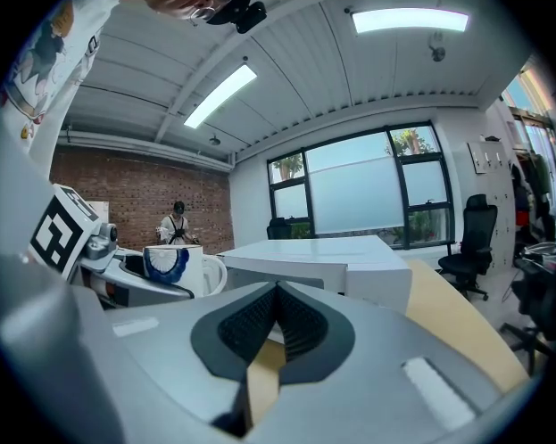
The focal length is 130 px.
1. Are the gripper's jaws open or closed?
The gripper looks closed or nearly so, with the tips of its dark fingers meeting.
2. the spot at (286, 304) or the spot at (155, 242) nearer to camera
The spot at (286, 304) is in front.
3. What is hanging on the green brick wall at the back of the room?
The brick wall at the back is reddish-brown, not green.
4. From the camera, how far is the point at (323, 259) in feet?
Its depth is about 0.8 ft.
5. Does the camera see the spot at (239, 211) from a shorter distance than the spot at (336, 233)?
No
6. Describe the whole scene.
This is a wide, fisheye view of a bright room with a white ceiling, strip lights, a brick wall and a large window. The grey gripper fills the foreground, with a mug and a black-and-white marker to its left and a white surface beyond it. A person stands near the brick wall, and black office chairs are on the right.
